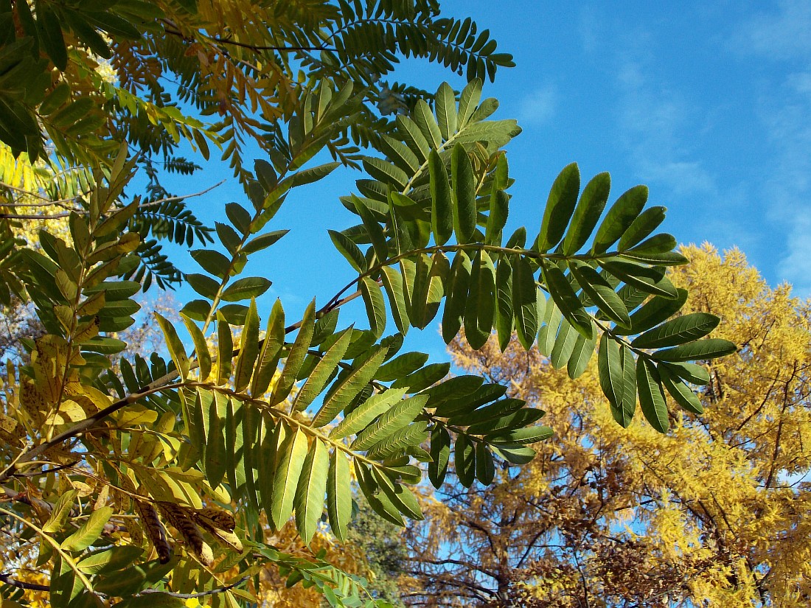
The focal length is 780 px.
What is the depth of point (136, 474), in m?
0.430
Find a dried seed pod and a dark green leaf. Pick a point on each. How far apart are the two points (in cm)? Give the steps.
Dried seed pod: pixel (186, 530), depth ≈ 42.0 cm
Dark green leaf: pixel (463, 194), depth ≈ 41.2 cm
Offset in the image plane ≈ 23.3 cm
Depth offset = 42.0 - 41.2 = 0.8 cm
Distance = √(offset in the image plane² + depth offset²) = √(23.3² + 0.8²) = 23.3 cm
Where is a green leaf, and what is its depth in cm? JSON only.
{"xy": [287, 477], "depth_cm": 36.5}
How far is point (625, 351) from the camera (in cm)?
46.8
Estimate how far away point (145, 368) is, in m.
0.567
